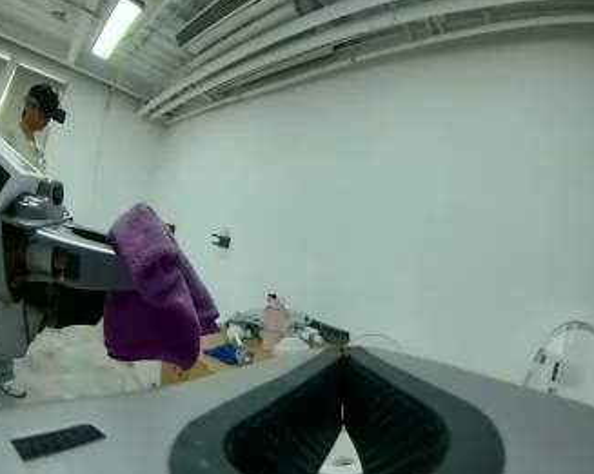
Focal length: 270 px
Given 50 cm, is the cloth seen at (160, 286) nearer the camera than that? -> yes
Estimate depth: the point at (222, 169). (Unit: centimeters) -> 268.9 cm
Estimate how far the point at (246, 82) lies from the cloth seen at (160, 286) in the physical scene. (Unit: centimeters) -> 295.6 cm
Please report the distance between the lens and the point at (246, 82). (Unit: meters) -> 2.615 m
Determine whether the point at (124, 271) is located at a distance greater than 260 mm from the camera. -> no
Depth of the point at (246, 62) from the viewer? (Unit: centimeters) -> 214.2 cm
